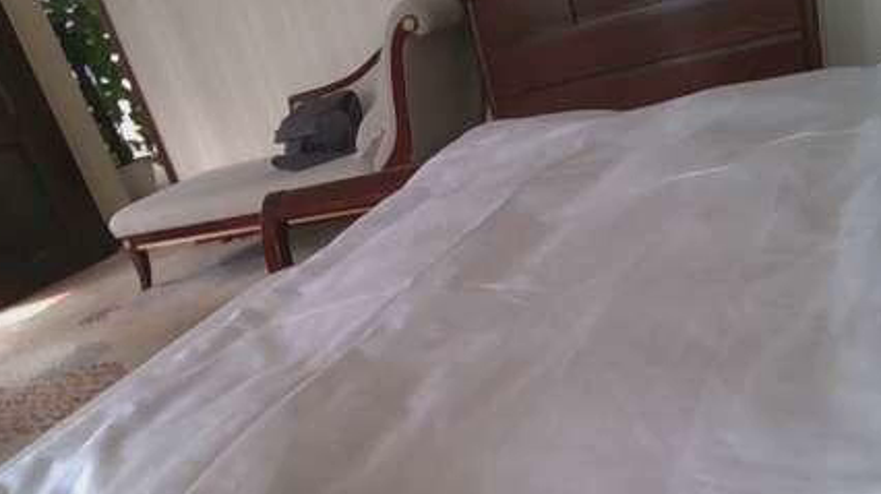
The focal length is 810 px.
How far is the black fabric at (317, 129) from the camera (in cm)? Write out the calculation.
True span ~ 35.7 cm
Opposite edges: (280, 142), (361, 116)
Span in the image = sqrt((361 - 280)**2 + (142 - 116)**2) = 85 px
Depth = focal length * true span / span in the image = 810 * 35.7 / 85 = 340.2 cm
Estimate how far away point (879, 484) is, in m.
0.385
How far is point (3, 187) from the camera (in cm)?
442.4
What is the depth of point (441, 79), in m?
3.044
